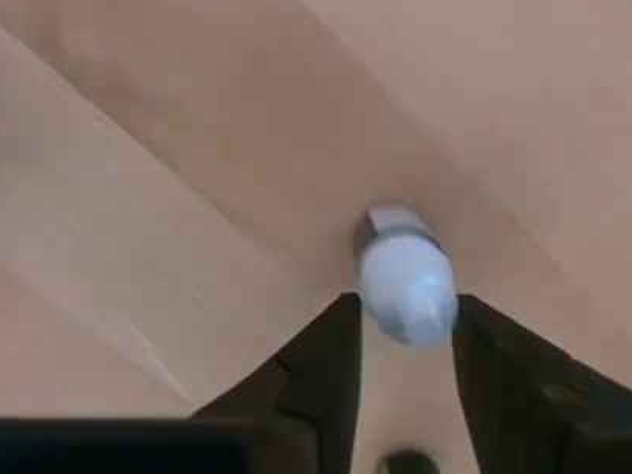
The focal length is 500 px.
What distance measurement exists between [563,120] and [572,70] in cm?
1.1

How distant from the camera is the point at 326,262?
12.7cm

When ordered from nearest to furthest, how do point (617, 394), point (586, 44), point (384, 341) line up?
point (617, 394), point (586, 44), point (384, 341)

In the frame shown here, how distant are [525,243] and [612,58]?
1.91 inches

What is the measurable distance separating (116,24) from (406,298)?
0.281ft

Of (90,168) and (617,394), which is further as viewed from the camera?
(90,168)

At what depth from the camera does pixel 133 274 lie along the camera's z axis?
128 mm

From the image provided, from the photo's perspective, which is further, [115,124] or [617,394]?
[115,124]

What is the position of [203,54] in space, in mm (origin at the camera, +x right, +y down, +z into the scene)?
(-25, -40, 115)

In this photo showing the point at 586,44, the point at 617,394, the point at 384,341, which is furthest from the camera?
the point at 384,341

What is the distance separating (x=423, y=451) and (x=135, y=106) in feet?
0.39

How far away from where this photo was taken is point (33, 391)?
137 mm

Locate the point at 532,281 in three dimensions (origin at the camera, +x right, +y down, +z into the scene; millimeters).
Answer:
(57, 12, 127)

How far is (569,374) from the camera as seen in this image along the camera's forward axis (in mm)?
67

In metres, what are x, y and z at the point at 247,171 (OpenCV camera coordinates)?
(-0.016, -0.016, 0.121)

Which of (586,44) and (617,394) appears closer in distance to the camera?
(617,394)

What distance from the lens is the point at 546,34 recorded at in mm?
111

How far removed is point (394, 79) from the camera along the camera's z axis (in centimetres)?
11.5

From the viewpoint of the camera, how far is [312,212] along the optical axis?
0.12m

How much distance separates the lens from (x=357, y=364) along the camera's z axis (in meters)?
0.09

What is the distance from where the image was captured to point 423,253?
0.10 metres

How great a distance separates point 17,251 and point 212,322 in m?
0.05
